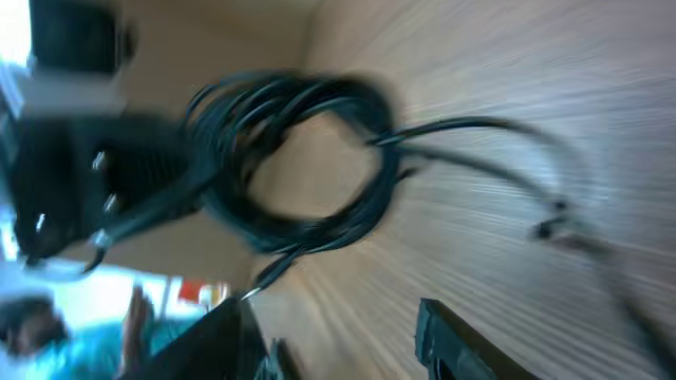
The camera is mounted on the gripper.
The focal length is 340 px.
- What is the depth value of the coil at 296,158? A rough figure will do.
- 0.75m
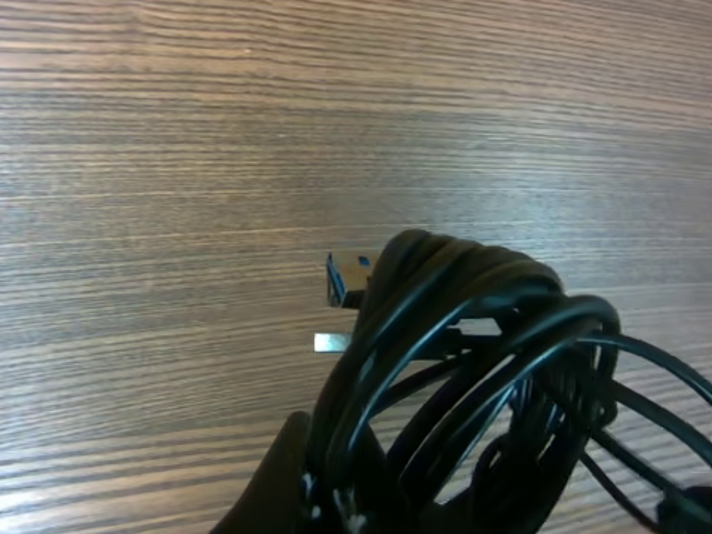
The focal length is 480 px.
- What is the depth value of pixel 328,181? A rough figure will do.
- 0.19m
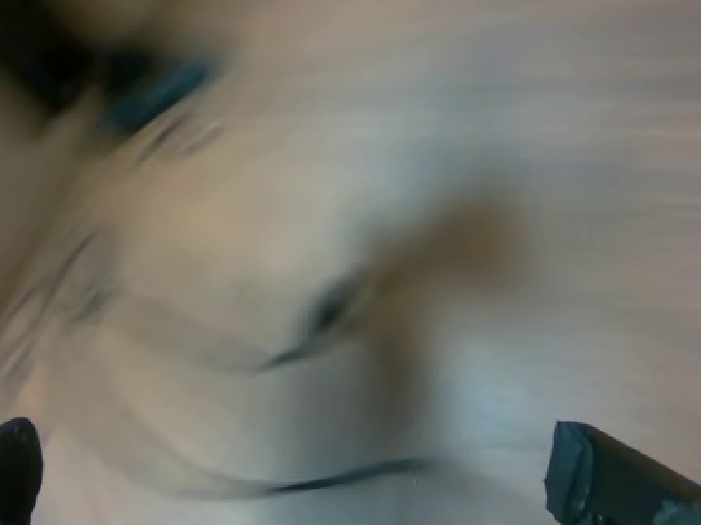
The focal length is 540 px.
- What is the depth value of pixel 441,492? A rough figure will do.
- 0.24m
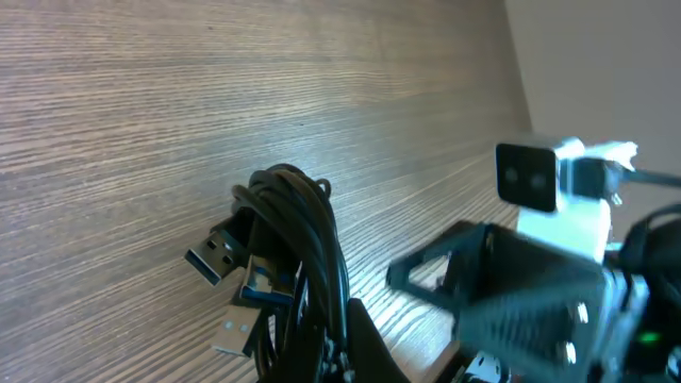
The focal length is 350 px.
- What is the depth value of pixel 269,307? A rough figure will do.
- 0.09m
